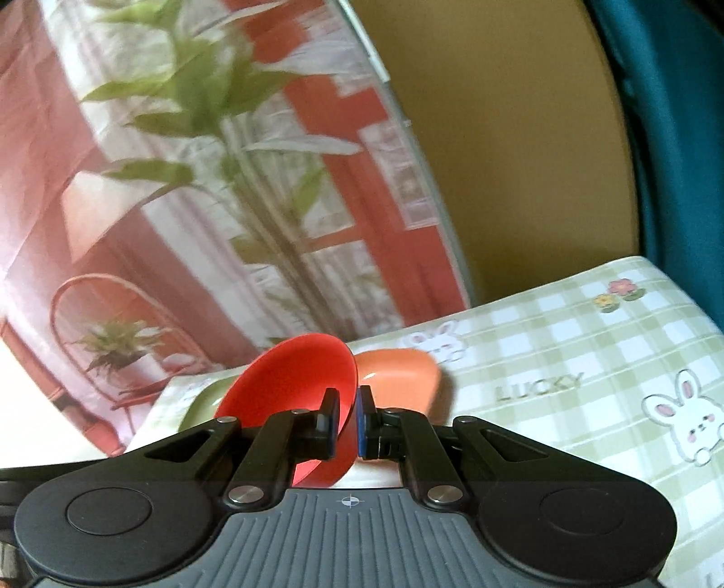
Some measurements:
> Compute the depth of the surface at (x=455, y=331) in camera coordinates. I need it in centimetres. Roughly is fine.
43 cm.
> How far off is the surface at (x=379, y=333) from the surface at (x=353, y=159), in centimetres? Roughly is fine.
28 cm.
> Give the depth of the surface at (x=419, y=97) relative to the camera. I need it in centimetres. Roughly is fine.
36 cm.
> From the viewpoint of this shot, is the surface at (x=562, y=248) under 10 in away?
No.
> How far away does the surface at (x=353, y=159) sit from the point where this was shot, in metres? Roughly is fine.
0.39 m.
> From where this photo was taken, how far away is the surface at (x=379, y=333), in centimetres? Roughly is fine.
56 cm.
